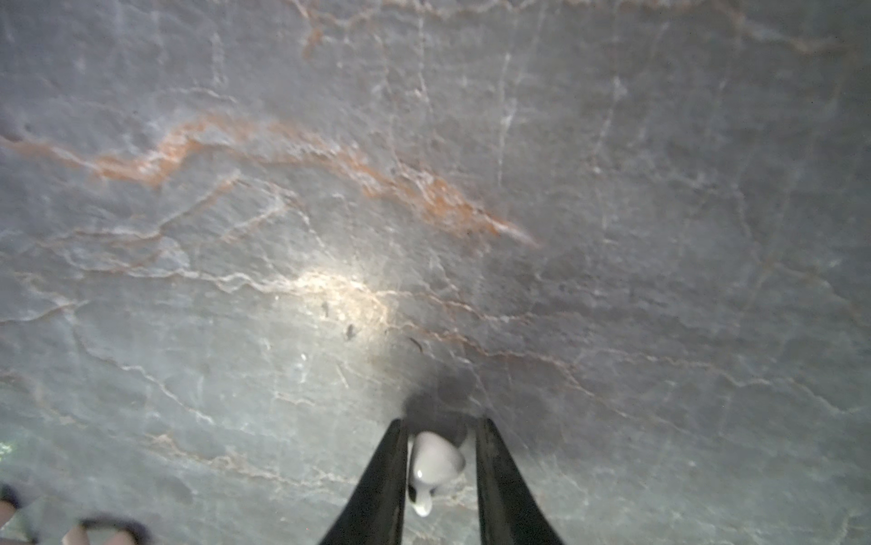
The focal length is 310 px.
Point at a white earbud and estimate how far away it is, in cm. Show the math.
Position in the image: (437, 462)
Opposite edges: (409, 492), (448, 441)
Size in pixels = √((448 - 409)² + (492 - 441)²) = 64 px
Physical size ≈ 1.9 cm
Distance = focal length · physical size / size in pixels = 310 · 1.9 / 64 = 9.2 cm
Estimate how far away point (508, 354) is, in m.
0.088
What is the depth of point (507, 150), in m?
0.073
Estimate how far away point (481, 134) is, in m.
0.073
